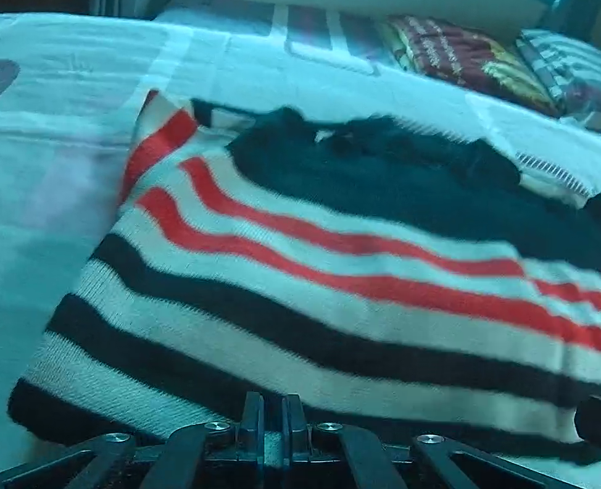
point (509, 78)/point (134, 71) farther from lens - Point (509, 78).
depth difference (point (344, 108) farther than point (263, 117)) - 73 millimeters.
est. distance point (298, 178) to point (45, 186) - 152 millimeters.
